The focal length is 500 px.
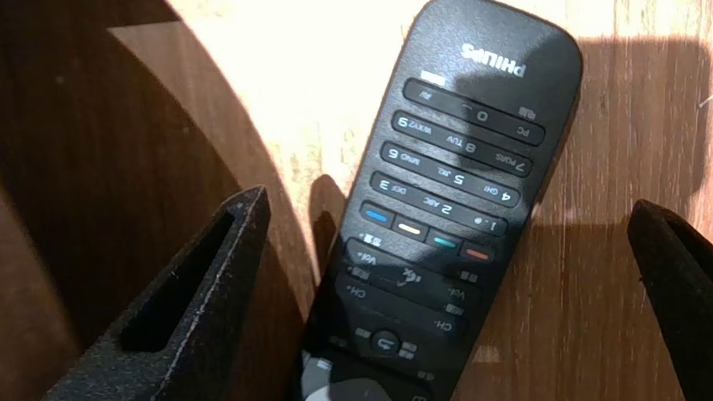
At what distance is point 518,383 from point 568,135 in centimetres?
8.8

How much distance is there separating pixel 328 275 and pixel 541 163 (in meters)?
0.076

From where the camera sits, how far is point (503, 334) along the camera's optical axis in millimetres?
169

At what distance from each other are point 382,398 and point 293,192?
76mm

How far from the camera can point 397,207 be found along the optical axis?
0.512ft

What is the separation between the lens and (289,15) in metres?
0.166

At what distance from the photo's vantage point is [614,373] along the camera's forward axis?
0.530 feet

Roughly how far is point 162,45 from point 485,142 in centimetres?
11.0

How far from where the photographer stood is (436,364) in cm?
15.9

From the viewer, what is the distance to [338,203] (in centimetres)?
17.5

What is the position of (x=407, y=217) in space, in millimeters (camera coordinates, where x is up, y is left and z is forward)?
(-6, -16, 155)

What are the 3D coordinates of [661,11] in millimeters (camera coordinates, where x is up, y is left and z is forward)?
(55, -89, 139)

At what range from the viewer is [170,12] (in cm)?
17.3

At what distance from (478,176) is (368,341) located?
0.065 metres

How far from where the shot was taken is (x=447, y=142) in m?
0.149

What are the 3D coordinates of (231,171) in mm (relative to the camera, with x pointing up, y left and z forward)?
(10, 43, 182)

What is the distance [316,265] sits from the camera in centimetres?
18.0
